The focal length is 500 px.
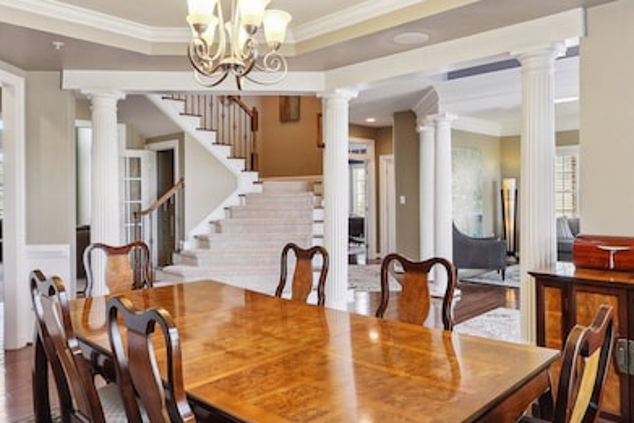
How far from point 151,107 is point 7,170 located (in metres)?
2.90

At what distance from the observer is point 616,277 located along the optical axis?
98.5 inches

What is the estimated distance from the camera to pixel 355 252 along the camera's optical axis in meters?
9.03

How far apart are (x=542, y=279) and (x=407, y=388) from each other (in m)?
1.61

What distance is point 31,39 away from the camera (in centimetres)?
367

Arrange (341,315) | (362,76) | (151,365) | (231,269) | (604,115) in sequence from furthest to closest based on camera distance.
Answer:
(231,269), (362,76), (604,115), (341,315), (151,365)

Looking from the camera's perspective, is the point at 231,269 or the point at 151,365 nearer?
the point at 151,365

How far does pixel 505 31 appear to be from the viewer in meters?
3.23

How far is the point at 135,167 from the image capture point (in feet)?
25.8

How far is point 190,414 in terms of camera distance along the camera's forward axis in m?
1.23

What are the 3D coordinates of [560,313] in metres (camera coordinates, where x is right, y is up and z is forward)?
(1.33, -0.56, 2.65)

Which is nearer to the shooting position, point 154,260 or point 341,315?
point 341,315

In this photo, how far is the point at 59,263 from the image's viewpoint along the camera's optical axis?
15.3ft

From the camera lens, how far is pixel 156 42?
4.00 metres

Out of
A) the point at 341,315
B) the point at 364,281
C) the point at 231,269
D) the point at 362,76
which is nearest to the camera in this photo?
the point at 341,315

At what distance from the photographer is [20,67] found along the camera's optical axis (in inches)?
175

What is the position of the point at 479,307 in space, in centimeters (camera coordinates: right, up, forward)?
(184, -107, 554)

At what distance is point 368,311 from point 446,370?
393 centimetres

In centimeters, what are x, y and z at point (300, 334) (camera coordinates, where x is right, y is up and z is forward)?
(-6, -50, 209)

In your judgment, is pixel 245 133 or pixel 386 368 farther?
pixel 245 133

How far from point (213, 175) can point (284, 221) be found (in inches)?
52.4

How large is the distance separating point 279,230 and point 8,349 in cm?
304

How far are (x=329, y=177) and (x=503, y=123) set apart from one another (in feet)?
18.6
